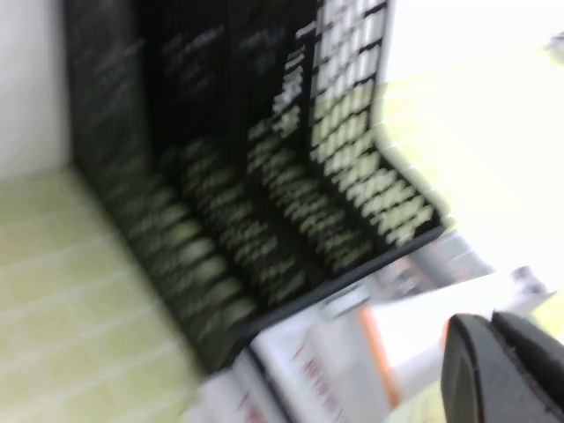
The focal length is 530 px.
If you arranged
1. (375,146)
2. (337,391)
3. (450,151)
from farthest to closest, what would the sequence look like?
(450,151)
(375,146)
(337,391)

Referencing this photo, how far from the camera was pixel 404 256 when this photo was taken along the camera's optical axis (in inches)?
17.93

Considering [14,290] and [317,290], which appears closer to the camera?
[317,290]

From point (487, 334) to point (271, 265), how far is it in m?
0.406

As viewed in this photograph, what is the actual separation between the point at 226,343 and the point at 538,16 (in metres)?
0.844

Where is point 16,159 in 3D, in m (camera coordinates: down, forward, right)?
(-0.053, 0.506, -0.251)

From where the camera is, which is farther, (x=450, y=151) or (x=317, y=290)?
(x=450, y=151)

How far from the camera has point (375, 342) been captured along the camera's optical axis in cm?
36.7

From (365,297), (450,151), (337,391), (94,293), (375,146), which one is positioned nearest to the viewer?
(337,391)

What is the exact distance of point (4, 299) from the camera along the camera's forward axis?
1.473 ft

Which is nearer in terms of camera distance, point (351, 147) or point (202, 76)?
point (202, 76)

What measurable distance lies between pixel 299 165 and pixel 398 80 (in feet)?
0.926

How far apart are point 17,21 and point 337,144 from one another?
0.317 m

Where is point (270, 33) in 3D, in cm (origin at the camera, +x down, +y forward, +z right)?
(-16.8, 49.5, -1.3)

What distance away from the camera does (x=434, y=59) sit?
0.824 m

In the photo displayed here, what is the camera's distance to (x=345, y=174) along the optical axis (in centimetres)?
57.9

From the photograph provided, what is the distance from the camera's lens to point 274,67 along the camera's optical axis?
534mm

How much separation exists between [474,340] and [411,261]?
1.190ft

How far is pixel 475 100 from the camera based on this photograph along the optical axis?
0.819 m

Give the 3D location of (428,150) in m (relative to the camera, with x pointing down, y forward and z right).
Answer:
(-0.089, 0.717, 0.192)

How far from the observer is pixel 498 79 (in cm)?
87.2

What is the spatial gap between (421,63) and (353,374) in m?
0.581

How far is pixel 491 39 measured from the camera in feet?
2.916
